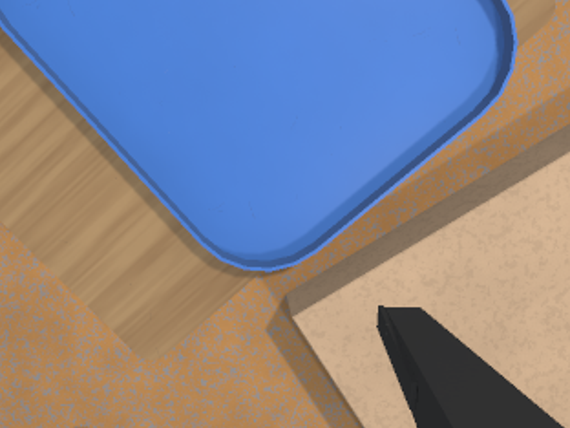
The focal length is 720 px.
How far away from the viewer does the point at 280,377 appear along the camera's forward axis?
0.459 meters

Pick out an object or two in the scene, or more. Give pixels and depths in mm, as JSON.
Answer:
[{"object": "box", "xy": [543, 293], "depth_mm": 416}, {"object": "tray", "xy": [251, 35], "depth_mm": 403}]

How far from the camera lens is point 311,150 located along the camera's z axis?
422 millimetres

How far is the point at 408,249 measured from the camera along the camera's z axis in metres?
0.403

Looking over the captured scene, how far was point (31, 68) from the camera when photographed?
399 mm

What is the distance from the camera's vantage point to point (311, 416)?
1.534 feet

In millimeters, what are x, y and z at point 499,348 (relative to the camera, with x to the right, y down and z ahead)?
(123, 77, 423)

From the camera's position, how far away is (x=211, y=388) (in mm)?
457

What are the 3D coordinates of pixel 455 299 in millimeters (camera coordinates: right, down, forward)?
(96, 48, 413)

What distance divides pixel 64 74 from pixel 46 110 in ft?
0.080

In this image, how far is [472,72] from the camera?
0.419 m

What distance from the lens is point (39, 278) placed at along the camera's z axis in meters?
0.430
